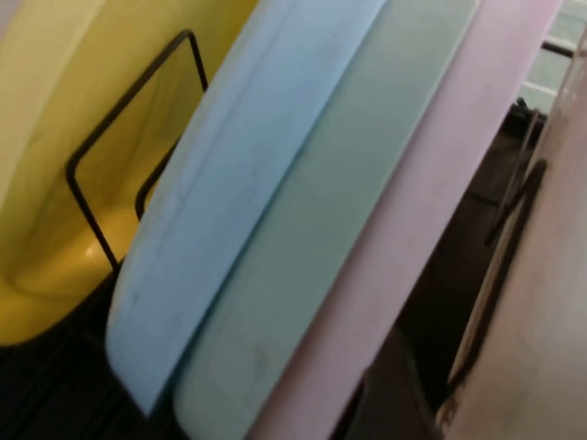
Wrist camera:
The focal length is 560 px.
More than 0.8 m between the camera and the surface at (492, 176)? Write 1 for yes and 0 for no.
0
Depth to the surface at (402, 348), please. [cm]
Roughly 10.1 cm from the viewpoint.
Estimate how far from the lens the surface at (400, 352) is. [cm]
Approximately 9.9 cm.
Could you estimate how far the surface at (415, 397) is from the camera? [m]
Maybe 0.085 m.
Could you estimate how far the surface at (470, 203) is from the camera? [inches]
About 13.8 in.
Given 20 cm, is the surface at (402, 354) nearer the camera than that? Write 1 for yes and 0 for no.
1
